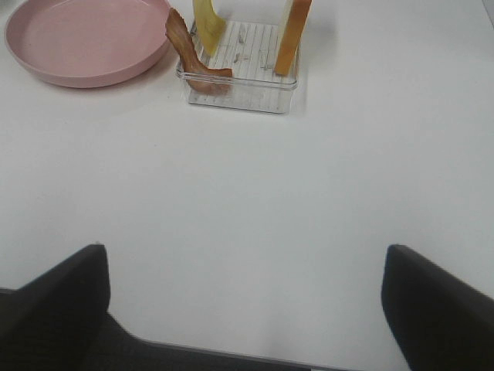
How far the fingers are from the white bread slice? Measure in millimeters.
~364 millimeters.
